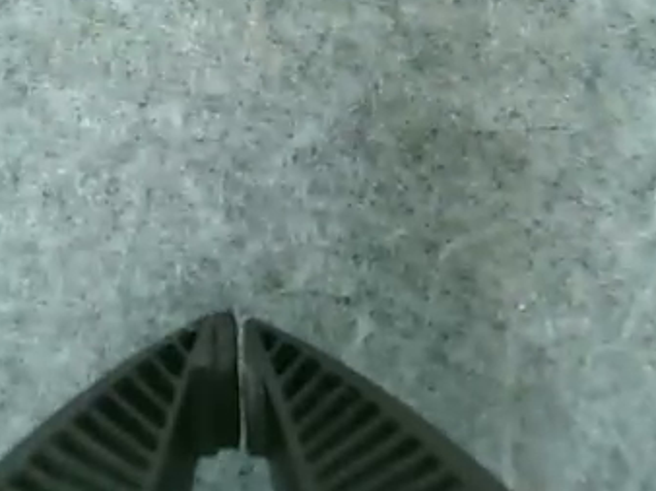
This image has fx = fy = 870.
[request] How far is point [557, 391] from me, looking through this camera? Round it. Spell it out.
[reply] seventeen centimetres
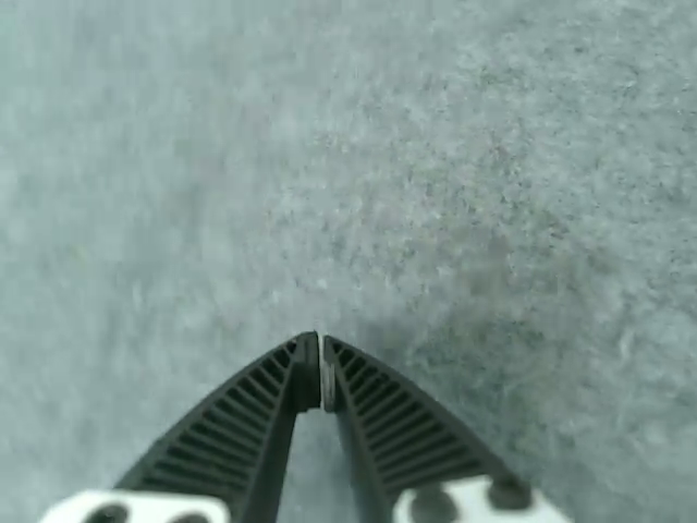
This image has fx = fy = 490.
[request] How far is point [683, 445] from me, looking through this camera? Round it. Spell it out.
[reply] sixteen centimetres
